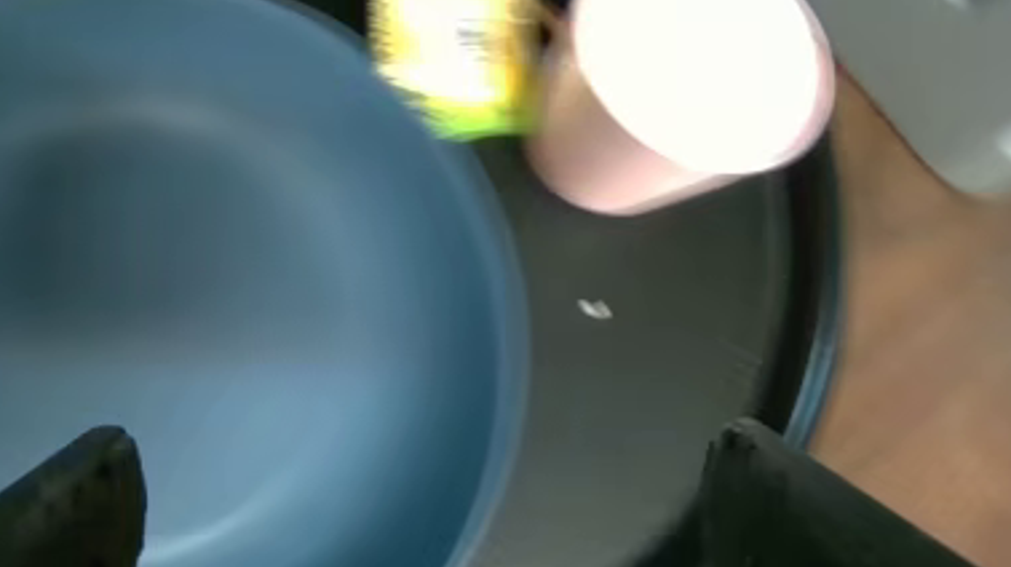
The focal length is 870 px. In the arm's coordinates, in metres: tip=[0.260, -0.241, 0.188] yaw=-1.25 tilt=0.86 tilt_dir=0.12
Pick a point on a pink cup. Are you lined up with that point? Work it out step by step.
Pink cup: pixel (691, 70)
Going straight down, the gripper lands at: (284, 493)
Gap right in the image ~ 0.103 m
Gap up in the image ~ 0.116 m
Image right, in the arm's axes = (cos(yaw), sin(yaw)) = (cos(-1.25), sin(-1.25)) = (0.315, -0.949)
Image up, in the arm's axes = (-sin(yaw), cos(yaw)) = (0.949, 0.315)
Move = gap right * image right + gap up * image up = 0.103 * (0.315, -0.949) + 0.116 * (0.949, 0.315) = (0.143, -0.061) m
New position = tip + move = (0.260, -0.241) + (0.143, -0.061) = (0.403, -0.302) m
Length of the move = sqrt(0.143**2 + (-0.061)**2) = 0.155 m
Lined up (within 0.02 m)? 0.155 >= 0.02, so no
